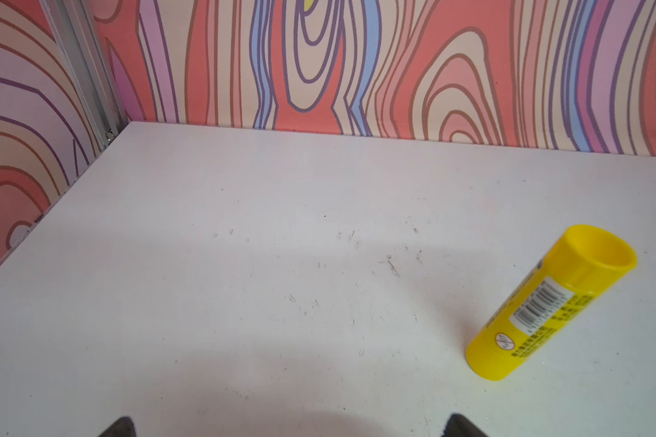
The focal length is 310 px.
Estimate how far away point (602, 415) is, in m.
0.18
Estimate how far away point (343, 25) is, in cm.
35.1
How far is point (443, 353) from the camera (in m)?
0.20
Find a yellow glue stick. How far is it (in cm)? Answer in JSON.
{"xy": [591, 257], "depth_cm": 12.8}
